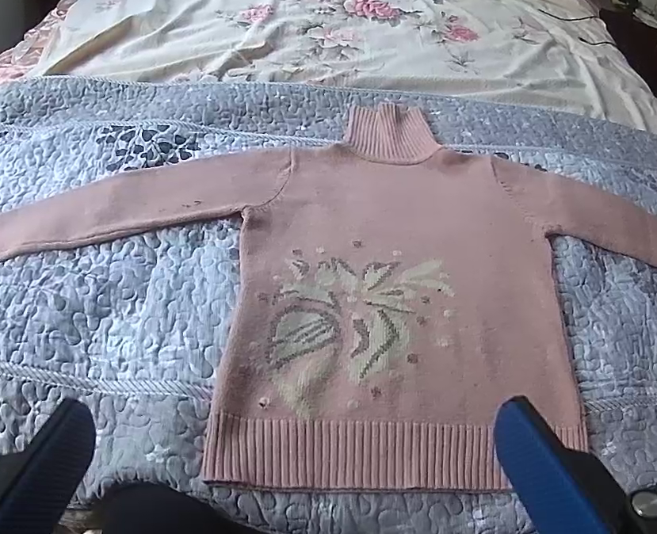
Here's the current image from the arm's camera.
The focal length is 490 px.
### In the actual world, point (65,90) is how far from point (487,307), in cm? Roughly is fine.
roughly 87 cm

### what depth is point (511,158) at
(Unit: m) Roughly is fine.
The camera is 0.81 m from point (511,158).

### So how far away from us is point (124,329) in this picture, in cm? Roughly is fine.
55 cm or so.

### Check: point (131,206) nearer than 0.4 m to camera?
no

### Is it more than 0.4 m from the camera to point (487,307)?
yes

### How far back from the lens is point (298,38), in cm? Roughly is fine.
105 cm from the camera.

